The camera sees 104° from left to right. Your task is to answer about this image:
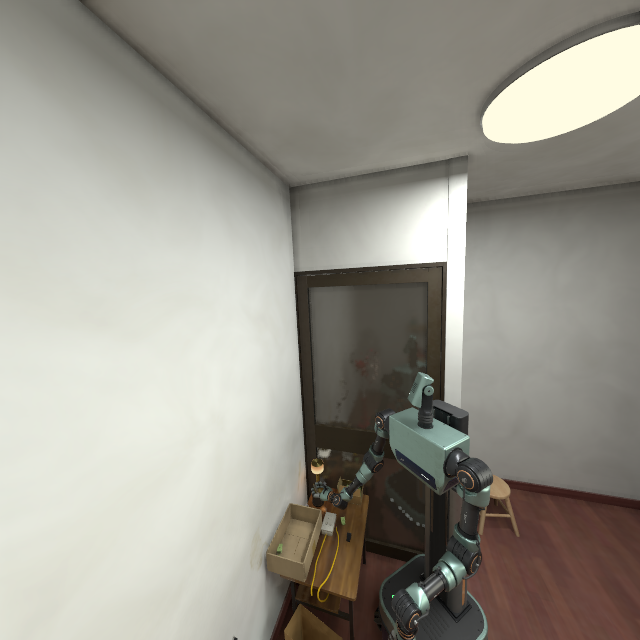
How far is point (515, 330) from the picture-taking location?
2.14 meters

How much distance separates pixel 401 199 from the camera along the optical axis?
1.43 metres

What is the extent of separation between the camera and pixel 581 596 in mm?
1517

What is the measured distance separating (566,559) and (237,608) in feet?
7.23

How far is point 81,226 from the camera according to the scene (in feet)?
1.80

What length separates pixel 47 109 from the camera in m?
0.50

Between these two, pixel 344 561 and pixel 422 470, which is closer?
pixel 422 470

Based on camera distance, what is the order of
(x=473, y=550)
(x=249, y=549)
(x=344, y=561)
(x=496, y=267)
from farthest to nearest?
(x=496, y=267) > (x=344, y=561) > (x=249, y=549) > (x=473, y=550)

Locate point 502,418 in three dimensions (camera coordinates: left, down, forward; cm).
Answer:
(-167.0, 90.1, 226.8)

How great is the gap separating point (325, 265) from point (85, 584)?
5.004ft

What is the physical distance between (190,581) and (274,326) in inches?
40.68

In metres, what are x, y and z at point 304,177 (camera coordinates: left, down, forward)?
(0.092, -0.848, 1.474)

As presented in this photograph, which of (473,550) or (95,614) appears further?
(473,550)

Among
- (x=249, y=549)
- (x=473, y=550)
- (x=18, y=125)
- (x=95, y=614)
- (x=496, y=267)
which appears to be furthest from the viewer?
(x=496, y=267)

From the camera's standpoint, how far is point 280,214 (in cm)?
148.8

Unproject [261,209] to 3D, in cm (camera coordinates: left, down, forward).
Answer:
(30.2, -57.0, 127.9)

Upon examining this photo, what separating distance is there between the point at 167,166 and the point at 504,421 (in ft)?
9.77

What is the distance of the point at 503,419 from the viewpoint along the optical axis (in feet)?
7.44

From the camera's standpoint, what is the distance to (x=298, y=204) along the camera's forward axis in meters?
1.61

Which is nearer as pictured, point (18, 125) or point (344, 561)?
point (18, 125)

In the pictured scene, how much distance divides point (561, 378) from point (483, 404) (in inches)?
24.90

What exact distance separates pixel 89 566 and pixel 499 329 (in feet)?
8.82

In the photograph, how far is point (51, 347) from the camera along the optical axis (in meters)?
0.50
